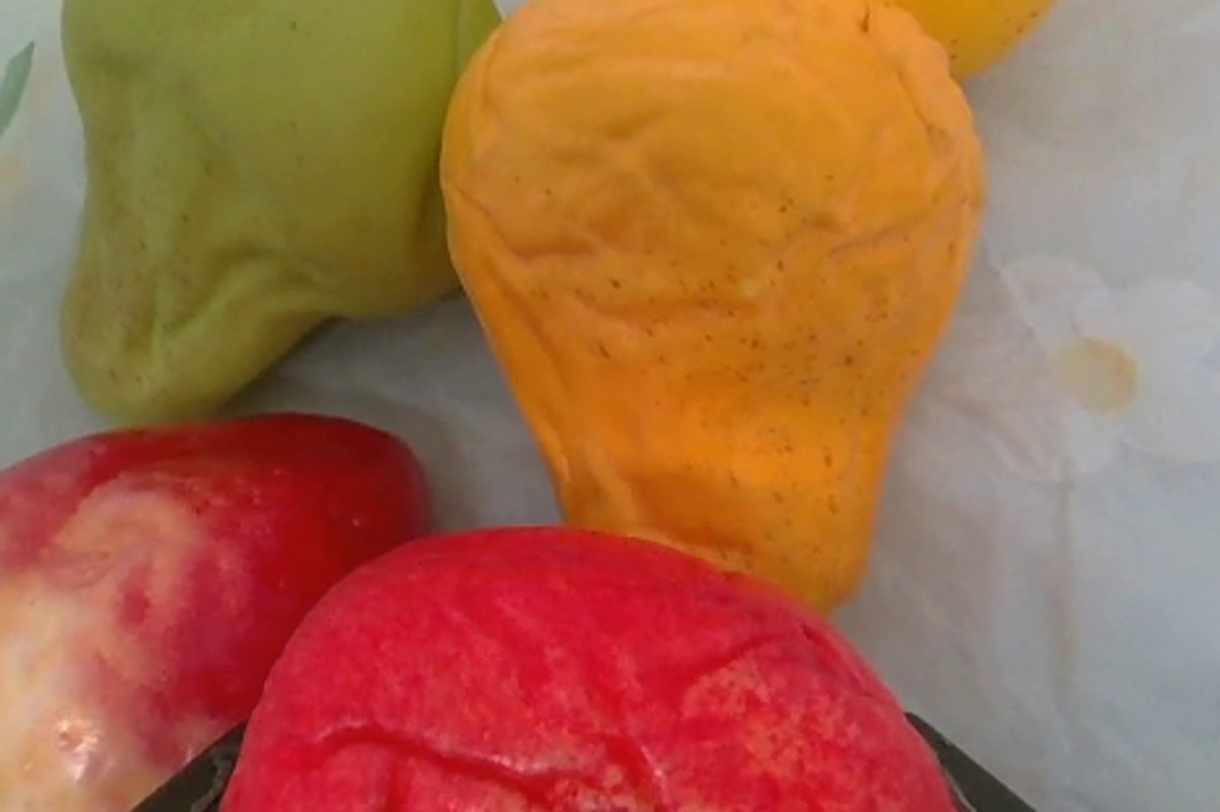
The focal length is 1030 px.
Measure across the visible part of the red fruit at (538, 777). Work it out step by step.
Real span ≈ 5.1 cm
Edge pixels: (234, 777), (941, 777)
Apparent span = 941 - 234 = 707 px
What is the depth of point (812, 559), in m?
0.112
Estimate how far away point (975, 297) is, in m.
0.157
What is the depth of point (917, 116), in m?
0.106
